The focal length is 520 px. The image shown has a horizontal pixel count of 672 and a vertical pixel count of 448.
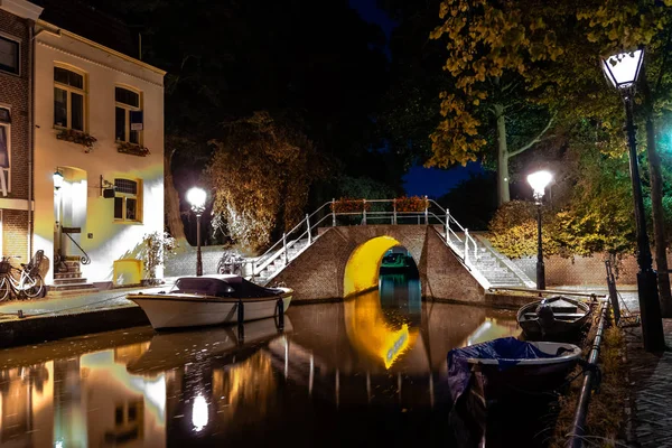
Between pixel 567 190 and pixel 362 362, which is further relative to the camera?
pixel 567 190

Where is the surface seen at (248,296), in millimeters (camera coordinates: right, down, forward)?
(-2799, 2300, 16625)

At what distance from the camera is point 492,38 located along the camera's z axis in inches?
202

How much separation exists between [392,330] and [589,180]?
12561mm

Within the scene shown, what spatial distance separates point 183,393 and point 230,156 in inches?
683

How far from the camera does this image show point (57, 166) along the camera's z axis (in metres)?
17.8

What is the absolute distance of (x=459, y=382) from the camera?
23.9 ft

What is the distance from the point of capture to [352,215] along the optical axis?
28.8 meters

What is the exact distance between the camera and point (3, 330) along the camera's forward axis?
1221cm

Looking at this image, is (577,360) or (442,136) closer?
(442,136)

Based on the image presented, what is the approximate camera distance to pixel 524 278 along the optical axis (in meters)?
20.3

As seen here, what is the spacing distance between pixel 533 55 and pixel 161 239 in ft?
60.3

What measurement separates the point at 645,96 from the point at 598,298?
5.68m

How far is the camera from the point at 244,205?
985 inches

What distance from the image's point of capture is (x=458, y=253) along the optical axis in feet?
71.2

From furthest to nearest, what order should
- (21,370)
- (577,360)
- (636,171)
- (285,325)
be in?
1. (285,325)
2. (21,370)
3. (636,171)
4. (577,360)

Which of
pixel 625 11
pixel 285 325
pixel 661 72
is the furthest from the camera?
pixel 285 325

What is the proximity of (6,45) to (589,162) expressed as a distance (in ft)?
74.1

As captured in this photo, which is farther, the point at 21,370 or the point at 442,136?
the point at 21,370

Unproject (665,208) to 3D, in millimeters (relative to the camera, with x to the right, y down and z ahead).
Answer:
(13539, -621, 21438)

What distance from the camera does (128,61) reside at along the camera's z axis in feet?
67.3

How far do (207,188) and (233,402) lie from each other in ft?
64.7

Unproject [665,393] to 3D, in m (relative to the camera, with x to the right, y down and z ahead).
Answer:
(3.83, 1.97, 6.06)
